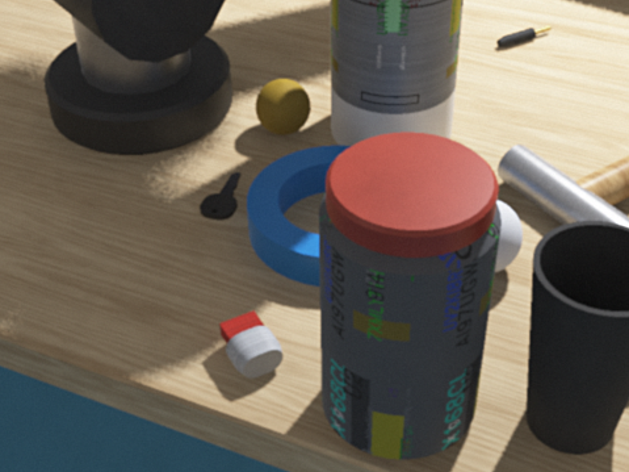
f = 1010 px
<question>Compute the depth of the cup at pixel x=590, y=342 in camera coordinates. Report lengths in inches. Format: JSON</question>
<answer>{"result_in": 17.6}</answer>
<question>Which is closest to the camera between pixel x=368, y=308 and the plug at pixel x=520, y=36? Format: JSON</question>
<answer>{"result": "pixel x=368, y=308"}</answer>
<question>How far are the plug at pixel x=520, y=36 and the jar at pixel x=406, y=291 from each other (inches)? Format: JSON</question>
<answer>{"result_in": 17.8}</answer>
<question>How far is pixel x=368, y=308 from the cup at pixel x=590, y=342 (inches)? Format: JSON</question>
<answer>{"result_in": 4.0}</answer>
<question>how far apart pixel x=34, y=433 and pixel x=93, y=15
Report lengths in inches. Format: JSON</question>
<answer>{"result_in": 42.5}</answer>
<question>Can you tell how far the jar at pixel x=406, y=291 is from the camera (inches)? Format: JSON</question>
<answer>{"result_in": 16.8}</answer>
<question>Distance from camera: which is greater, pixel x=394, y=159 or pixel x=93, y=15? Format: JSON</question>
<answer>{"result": "pixel x=93, y=15"}</answer>
